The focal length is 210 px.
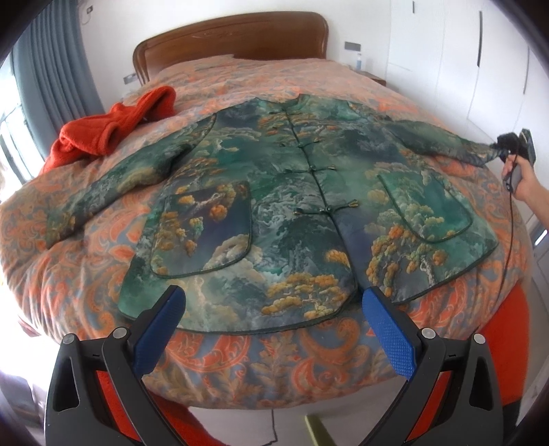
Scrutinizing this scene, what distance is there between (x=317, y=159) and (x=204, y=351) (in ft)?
1.051

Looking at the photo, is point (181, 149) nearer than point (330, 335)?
No

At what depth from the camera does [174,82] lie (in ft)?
3.601

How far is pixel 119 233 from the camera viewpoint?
0.944ft

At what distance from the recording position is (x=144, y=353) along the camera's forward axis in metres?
0.063

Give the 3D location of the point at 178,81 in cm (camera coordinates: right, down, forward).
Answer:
(-64.6, -99.4, 110.0)

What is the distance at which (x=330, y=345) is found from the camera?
7.33 inches

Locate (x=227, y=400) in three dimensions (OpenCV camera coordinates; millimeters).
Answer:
(-51, 196, 175)

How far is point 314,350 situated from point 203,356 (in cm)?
11.5

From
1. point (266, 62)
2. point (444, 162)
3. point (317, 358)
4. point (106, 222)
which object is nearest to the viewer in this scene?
point (317, 358)

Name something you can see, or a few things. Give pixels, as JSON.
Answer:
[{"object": "thin black cable", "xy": [512, 230]}]

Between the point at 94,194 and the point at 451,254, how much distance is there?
630 mm

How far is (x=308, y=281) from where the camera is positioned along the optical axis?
0.629 feet

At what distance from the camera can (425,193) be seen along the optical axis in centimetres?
26.8

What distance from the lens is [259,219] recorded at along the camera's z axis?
251 mm

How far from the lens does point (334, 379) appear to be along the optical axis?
0.181 meters

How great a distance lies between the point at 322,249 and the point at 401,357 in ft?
0.489

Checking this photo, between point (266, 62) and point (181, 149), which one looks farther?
point (266, 62)
